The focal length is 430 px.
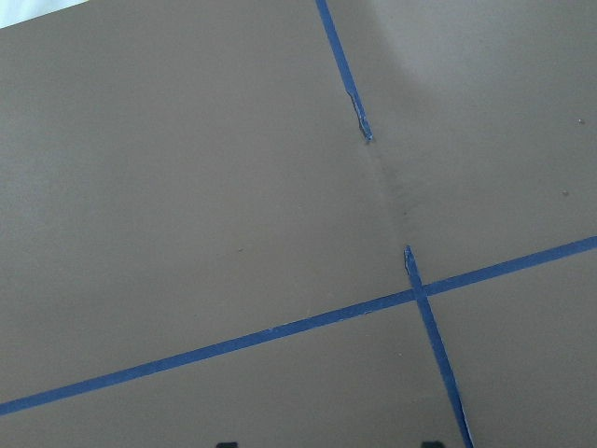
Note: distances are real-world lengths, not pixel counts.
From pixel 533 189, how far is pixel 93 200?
1.353 ft

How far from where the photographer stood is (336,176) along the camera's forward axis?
40.7 centimetres

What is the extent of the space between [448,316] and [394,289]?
0.050m

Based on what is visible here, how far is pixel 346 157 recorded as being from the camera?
0.410m

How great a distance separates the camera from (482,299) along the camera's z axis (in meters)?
0.372

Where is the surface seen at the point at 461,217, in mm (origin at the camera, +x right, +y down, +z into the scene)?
(145, -8, 388)

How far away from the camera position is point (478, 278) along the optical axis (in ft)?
1.233

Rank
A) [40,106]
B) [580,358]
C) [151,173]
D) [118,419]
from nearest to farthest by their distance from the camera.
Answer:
[580,358] → [118,419] → [151,173] → [40,106]

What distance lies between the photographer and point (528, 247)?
0.377m

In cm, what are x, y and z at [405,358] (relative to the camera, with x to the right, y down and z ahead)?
(9.0, 11.2, 36.8)

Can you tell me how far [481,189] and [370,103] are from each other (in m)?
0.132

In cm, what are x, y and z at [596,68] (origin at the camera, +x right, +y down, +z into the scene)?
(28.0, -14.8, 40.5)

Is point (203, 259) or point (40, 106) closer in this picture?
point (203, 259)

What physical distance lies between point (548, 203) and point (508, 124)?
0.080 m

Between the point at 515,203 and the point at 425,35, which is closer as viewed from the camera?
the point at 515,203

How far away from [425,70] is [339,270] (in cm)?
21.2

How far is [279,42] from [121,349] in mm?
334

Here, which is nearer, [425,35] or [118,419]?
[118,419]

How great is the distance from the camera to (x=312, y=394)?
0.369 meters

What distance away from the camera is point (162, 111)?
0.439m

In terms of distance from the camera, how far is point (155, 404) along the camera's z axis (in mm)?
380

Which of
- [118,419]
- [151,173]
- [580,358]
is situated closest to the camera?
[580,358]

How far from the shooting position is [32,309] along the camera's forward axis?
16.08 inches
